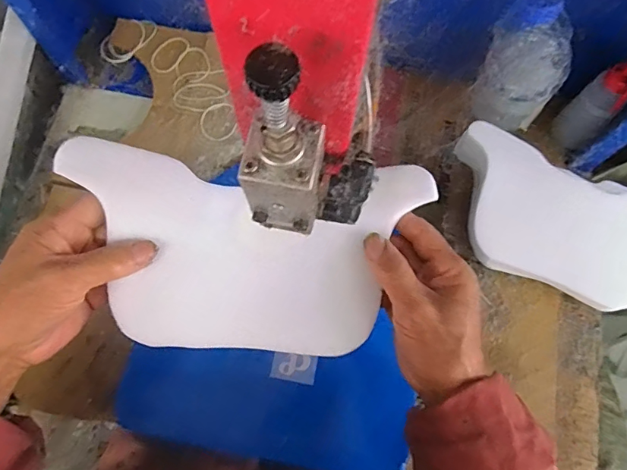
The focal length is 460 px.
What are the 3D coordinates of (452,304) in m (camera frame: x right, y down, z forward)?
(0.093, 0.047, 0.305)

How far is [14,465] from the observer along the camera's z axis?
0.310m

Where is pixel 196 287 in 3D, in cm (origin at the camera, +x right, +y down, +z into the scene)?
(-8.4, 3.8, 32.5)

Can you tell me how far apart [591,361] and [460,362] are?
0.989 ft

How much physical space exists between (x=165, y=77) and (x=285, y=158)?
0.444 m

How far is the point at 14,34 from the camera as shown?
1.606 ft

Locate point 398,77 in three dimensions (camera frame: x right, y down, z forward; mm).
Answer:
(109, -202, 584)

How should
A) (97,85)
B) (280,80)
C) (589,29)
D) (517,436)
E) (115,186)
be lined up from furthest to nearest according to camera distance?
(97,85) → (589,29) → (115,186) → (517,436) → (280,80)

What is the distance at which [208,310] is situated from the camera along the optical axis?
1.062 feet

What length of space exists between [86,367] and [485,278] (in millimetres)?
440

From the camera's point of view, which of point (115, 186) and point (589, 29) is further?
point (589, 29)

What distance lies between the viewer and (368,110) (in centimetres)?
24.0

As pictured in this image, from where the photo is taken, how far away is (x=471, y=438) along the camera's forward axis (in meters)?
0.284

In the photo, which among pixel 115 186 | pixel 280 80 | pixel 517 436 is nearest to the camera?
pixel 280 80

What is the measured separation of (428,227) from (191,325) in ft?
0.610

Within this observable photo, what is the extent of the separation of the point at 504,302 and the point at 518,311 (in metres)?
0.017

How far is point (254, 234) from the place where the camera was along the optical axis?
12.90 inches

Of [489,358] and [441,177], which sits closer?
[489,358]

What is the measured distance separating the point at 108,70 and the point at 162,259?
1.242 feet

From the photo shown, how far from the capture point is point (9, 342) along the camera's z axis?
0.909 feet

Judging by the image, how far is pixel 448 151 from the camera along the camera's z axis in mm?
560

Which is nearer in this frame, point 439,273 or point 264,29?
point 264,29

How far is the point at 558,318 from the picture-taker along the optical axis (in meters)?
0.506
